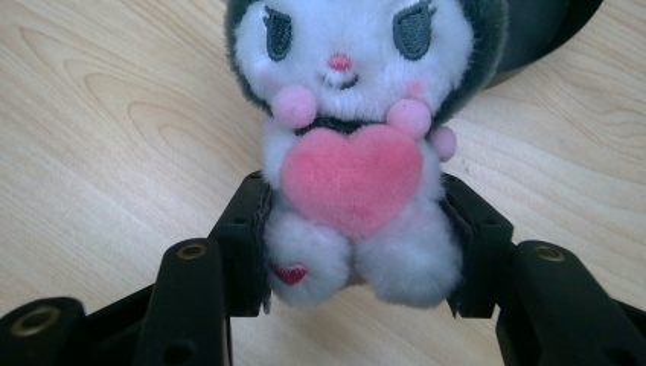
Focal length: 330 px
Input: How far back from the lens is the point at (169, 209) (inches)?
Output: 7.0 inches
Input: How far does the camera sit from the small plush toy at pixel (351, 153) (inches)?
Output: 2.4 inches
Input: Tell me how far into the scene the point at (73, 214) sits, measured from the camera. Give it in inches.
Output: 7.0 inches
